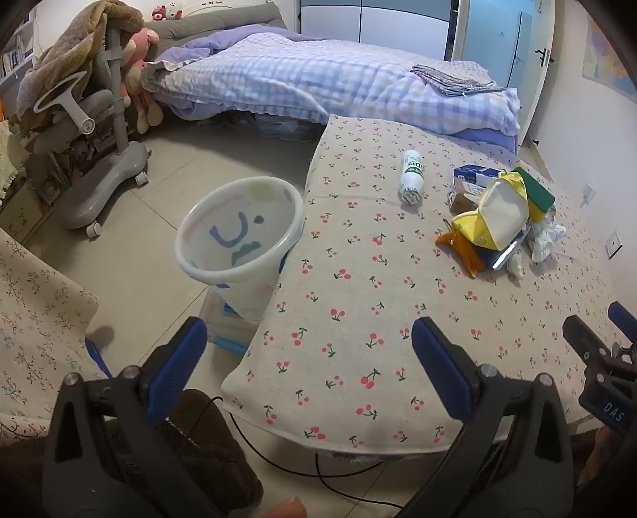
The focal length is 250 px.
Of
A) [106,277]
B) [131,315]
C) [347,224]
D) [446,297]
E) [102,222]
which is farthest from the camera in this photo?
[102,222]

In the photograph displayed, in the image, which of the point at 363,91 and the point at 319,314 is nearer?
the point at 319,314

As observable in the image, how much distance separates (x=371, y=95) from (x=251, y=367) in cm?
65.0

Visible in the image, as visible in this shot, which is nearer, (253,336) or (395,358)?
(395,358)

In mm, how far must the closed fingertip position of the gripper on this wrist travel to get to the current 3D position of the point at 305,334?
97

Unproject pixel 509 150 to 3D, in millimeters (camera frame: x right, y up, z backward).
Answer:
(509, 258, -429)

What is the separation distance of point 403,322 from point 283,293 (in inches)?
4.86

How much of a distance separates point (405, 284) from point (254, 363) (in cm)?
17.1

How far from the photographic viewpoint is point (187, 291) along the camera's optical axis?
59.2cm

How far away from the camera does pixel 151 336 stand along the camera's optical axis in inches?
19.95

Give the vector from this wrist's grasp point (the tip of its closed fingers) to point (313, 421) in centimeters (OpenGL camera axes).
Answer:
(0.4, -10.5, -3.6)

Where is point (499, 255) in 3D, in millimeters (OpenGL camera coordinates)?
(233, -5, -235)

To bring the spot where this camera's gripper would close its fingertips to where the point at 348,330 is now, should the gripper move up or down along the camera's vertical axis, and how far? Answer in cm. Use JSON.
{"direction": "down", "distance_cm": 3.8}

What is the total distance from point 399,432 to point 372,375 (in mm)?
60

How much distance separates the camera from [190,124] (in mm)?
1256

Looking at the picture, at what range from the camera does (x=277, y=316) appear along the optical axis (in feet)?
0.760

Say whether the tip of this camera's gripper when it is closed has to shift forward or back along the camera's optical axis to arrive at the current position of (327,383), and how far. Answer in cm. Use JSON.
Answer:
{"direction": "forward", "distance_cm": 5.5}

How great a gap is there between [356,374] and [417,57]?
168.7cm

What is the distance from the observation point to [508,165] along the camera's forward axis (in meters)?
0.421

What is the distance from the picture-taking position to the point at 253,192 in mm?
384

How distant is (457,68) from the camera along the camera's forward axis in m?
0.999

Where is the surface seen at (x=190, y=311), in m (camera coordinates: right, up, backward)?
(-0.299, -0.153, -0.557)

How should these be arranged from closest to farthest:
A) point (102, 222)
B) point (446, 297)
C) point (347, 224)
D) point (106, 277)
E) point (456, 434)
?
1. point (456, 434)
2. point (446, 297)
3. point (347, 224)
4. point (106, 277)
5. point (102, 222)

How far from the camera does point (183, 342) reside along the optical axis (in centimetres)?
8.1

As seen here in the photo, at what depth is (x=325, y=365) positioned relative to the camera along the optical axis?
19.6cm

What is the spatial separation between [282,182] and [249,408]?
11.40 inches

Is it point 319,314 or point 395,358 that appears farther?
point 319,314
